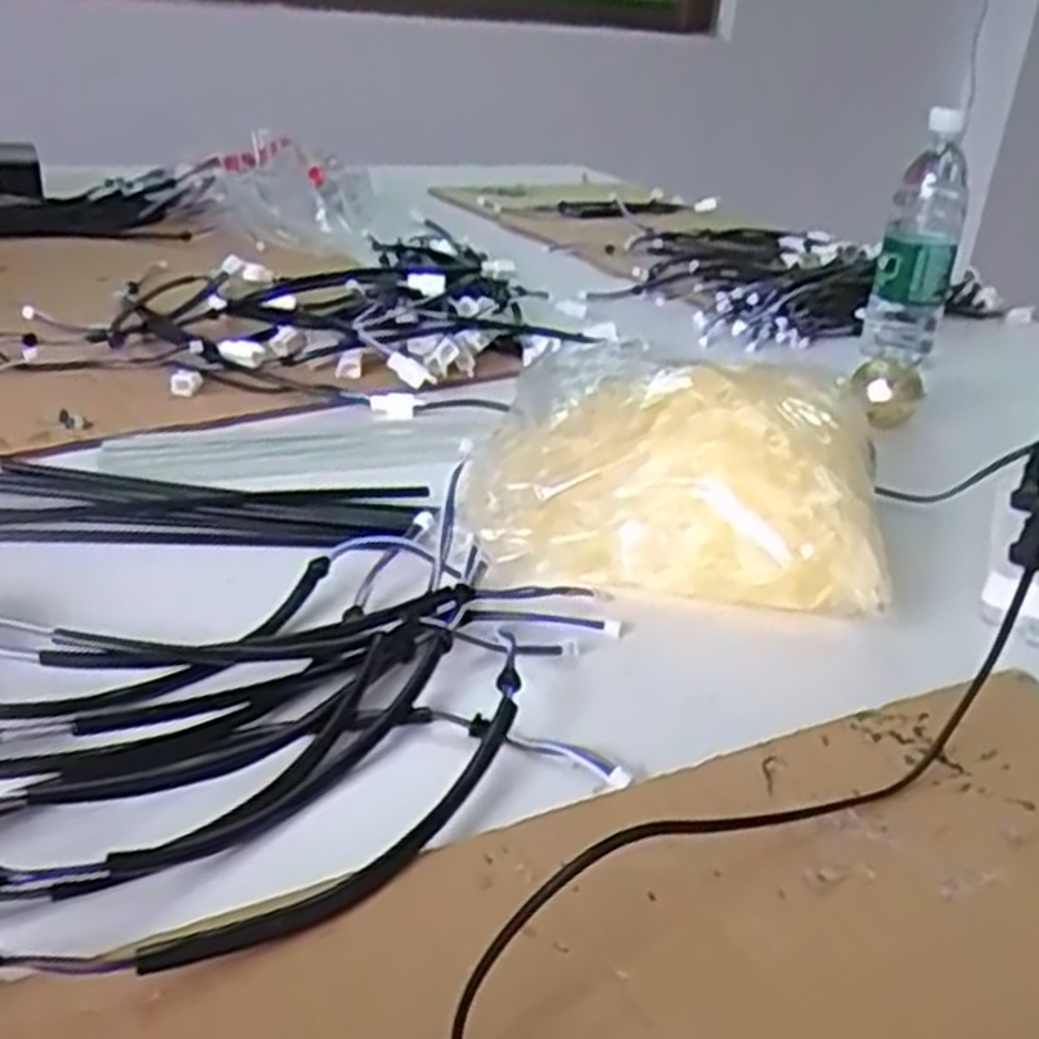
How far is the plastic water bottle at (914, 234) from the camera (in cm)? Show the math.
Endpoints: (954, 109), (894, 359)
Real size: about 23.1 cm
Size in the image = sqrt((954 - 894)^2 + (359 - 109)^2) = 257 px
Focal length: about 1100 px
Depth = focal length * real size / size in the image = 1100 * 23.1 / 257 = 98.9 cm
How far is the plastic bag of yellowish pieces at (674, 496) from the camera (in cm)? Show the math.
Endpoints: (461, 494), (881, 534)
Real size: about 24.7 cm
Size in the image = sqrt((881 - 461)^2 + (534 - 494)^2) = 422 px
Depth = focal length * real size / size in the image = 1100 * 24.7 / 422 = 64.4 cm
